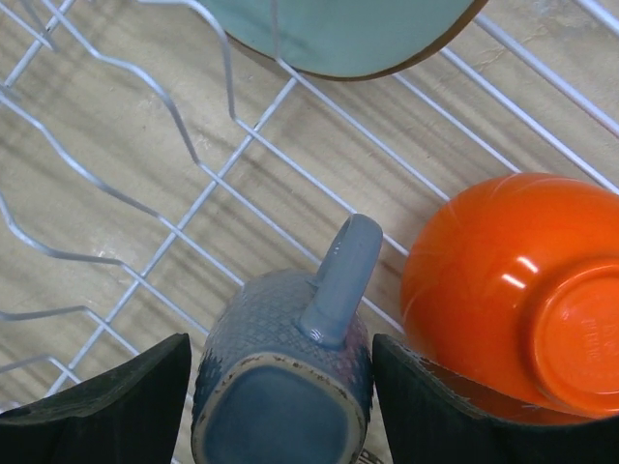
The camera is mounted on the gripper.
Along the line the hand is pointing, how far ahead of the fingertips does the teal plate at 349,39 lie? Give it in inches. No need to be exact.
The teal plate at 349,39 is 3 in ahead.
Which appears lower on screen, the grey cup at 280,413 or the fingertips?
In the 2D image, the grey cup at 280,413 appears lower than the fingertips.
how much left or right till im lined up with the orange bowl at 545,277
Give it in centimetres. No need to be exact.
From here, 9 cm to the right.
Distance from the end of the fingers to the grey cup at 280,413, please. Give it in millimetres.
That's about 37 mm.
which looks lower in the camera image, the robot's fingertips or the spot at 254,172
The robot's fingertips are lower in the camera image.
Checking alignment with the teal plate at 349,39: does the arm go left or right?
Looks like right.
